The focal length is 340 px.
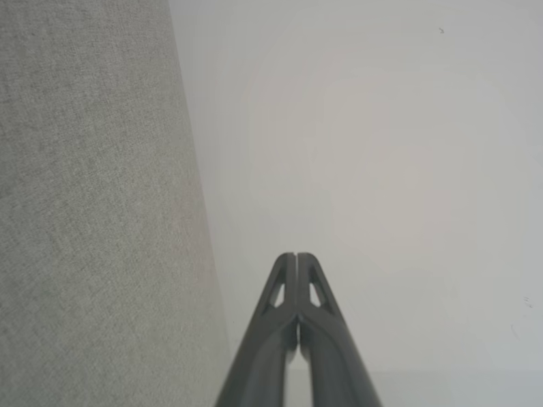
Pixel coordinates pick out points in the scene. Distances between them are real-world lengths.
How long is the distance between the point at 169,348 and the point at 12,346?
16.8 centimetres

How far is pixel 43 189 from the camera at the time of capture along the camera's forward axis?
0.587 ft

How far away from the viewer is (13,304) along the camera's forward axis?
0.161 m

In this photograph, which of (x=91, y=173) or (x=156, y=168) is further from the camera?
(x=156, y=168)

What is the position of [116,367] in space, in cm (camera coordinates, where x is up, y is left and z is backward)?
(-11.1, 10.4, -23.4)

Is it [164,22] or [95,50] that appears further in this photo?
[164,22]

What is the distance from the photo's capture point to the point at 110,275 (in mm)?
228

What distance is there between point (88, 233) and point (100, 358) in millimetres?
80

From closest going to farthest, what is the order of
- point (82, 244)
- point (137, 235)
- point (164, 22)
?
1. point (82, 244)
2. point (137, 235)
3. point (164, 22)

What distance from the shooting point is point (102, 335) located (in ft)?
0.722

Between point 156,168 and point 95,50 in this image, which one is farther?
point 156,168

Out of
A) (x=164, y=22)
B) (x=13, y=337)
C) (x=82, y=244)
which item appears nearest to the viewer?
(x=13, y=337)

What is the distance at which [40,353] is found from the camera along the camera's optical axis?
0.571ft

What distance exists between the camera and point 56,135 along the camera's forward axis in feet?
0.617

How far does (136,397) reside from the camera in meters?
0.256

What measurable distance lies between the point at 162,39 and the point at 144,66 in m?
0.061

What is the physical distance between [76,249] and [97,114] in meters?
0.086

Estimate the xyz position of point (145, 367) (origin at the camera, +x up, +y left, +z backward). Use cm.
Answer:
(-12.9, 9.8, -27.1)

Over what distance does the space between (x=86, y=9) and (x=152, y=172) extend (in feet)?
0.396

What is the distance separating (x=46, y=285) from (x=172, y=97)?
0.740ft

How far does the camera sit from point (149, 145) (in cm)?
28.7

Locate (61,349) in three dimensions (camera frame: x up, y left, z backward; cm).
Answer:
(-7.8, 11.2, -18.7)

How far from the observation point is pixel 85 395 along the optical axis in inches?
8.05
